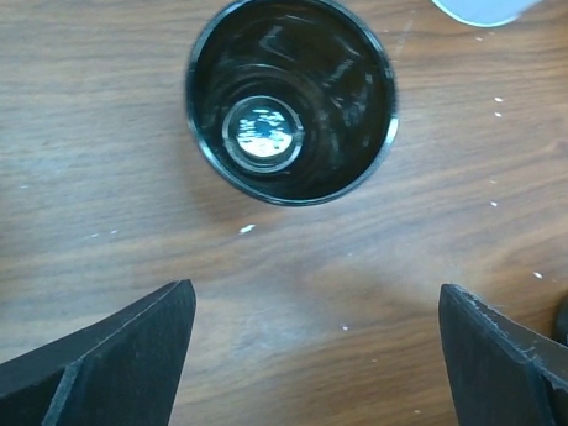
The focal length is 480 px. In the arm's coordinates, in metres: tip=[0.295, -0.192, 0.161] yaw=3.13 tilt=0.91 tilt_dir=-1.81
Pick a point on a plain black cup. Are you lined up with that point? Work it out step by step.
Plain black cup: at (290, 89)
Spot straight below the gripper: (254, 263)
Gap right in the image ≈ 0.013 m
Gap up in the image ≈ 0.096 m
Image right, in the arm's axes = (cos(yaw), sin(yaw)) = (cos(3.13), sin(3.13)) = (-1.000, 0.012)
Image up, in the arm's axes = (-sin(yaw), cos(yaw)) = (-0.012, -1.000)
Move = gap right × image right + gap up × image up = 0.013 × (-1.000, 0.012) + 0.096 × (-0.012, -1.000) = (-0.014, -0.096) m
Target = tip + move = (0.295, -0.192) + (-0.014, -0.096) = (0.281, -0.288) m
Length of the move = √((-0.014)² + (-0.096)²) = 0.097 m
Lined up (within 0.02 m)? 0.097 ≥ 0.02, so no
